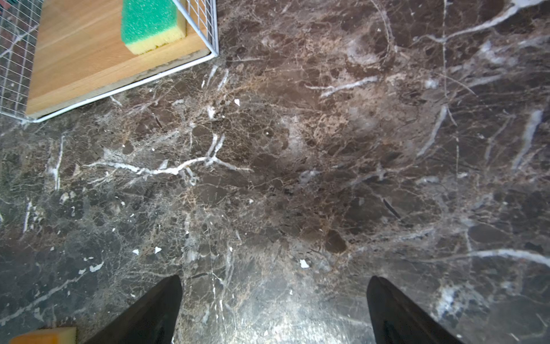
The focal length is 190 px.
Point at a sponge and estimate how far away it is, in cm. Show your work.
Location: (153, 22)
Edge pixels: (121, 27), (185, 27)
Span in pixels = 185 - 121 = 64 px
Physical span ≈ 7.2 cm
Depth = focal length * physical span / span in pixels = 190 * 7.2 / 64 = 21.4 cm
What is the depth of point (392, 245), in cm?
14.6
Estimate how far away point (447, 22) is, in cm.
15.8
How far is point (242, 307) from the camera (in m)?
0.169
